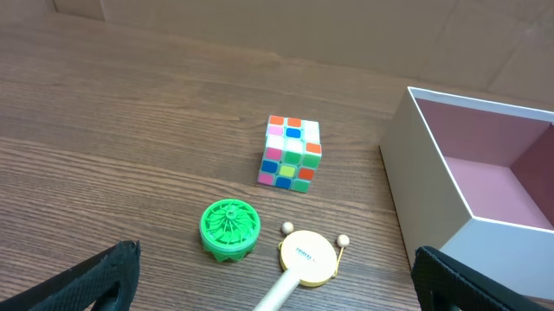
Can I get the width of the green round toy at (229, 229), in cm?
About 5.0 centimetres, judging by the image.

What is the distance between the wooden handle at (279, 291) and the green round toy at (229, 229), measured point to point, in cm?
Around 6.4 centimetres.

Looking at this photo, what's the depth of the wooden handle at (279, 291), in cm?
Roughly 21.4 centimetres from the viewpoint.

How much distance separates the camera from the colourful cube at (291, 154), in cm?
Roughly 27.5 centimetres from the viewpoint.

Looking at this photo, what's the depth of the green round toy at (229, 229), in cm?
23.9 centimetres from the camera.

